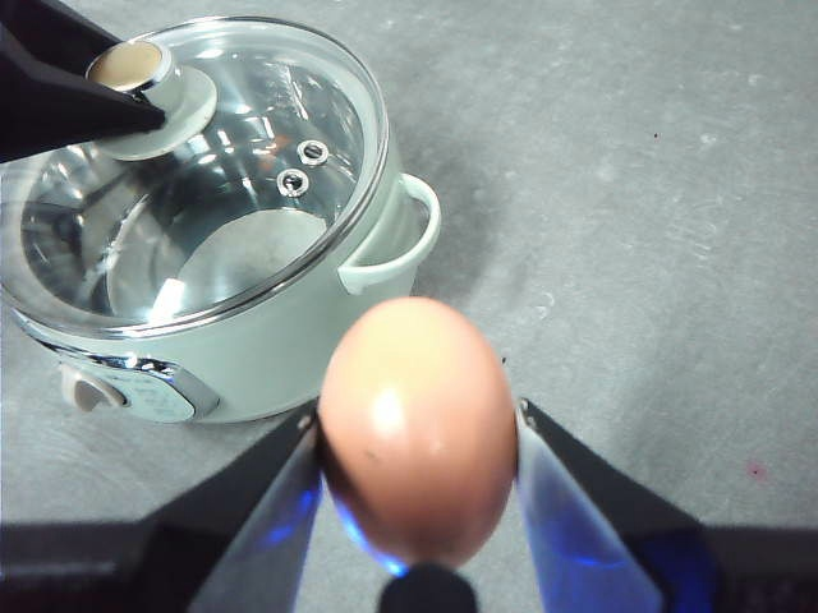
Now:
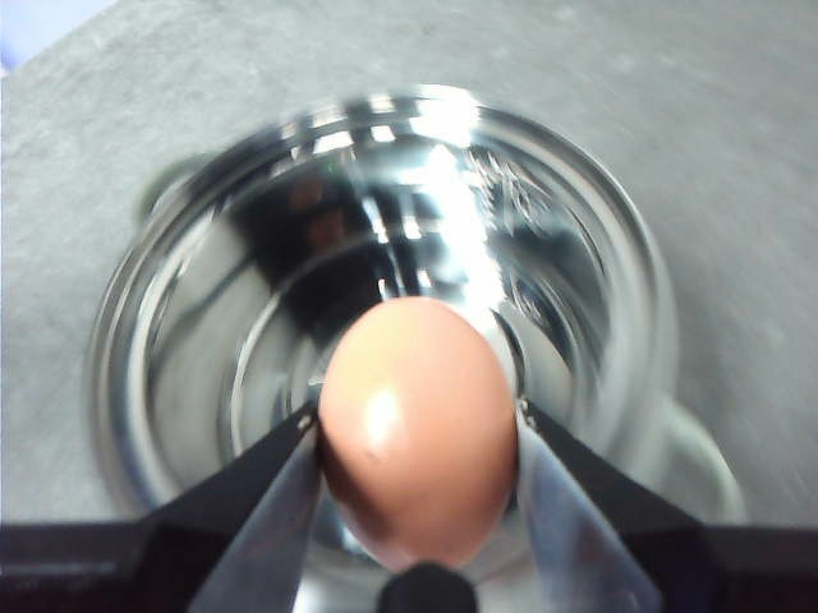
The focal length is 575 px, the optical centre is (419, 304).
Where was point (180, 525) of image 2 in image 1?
on the gripper
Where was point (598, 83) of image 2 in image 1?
[371, 39]
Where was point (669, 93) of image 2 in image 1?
[422, 37]
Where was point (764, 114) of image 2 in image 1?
[489, 40]
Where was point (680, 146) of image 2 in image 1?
[434, 70]
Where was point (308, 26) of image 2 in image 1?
[130, 33]
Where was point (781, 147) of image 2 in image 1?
[502, 59]
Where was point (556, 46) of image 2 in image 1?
[336, 18]
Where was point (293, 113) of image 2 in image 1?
hidden
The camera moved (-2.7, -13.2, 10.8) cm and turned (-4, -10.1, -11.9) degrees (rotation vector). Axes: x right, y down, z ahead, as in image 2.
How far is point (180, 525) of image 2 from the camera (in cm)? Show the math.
Match in image 1: it moves with the camera, so can't triangulate
Depth ≈ 7.8 cm
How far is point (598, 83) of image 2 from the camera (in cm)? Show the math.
Match in image 1: (371, 39)
Lens distortion: small
Without the rotation = (371, 39) rotated by (4, 10.1, 11.9) degrees = (535, -8)
Disparity in y = -8 − 83 = -91 px
Pixels from centre = -8 − 304 = -312 px
Depth = (focal length × move down − pixels from centre × move ahead) ÷ disparity = (575 × (-13.2) − (-312) × 10.8) ÷ (-91) = (-7590 − (-3369.6)) ÷ (-91) = -4220.4 ÷ (-91) = 46.4 cm
